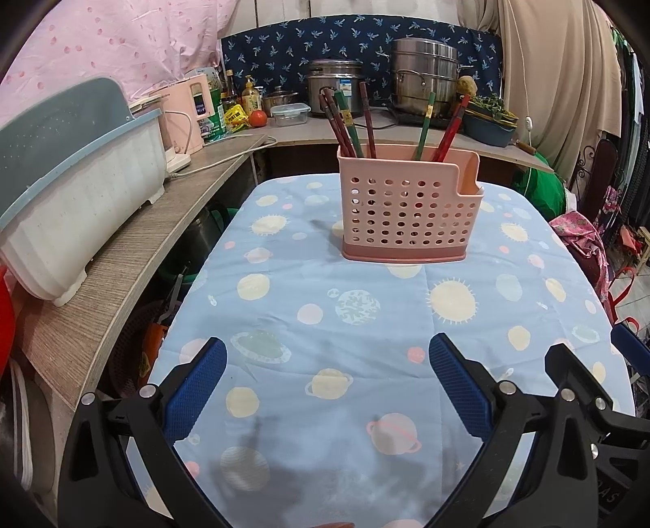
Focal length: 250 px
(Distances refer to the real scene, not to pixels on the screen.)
[INFO] spatial distance the point at 368,386 to the point at 506,360: 16 centimeters.
[INFO] viewer distance to the pink perforated utensil holder: 28 centimeters.
[INFO] the point at 267,218 observed depth: 44 centimeters.
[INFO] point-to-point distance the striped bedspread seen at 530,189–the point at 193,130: Not visible.
[INFO] grey wooden counter position in the image: 134,252
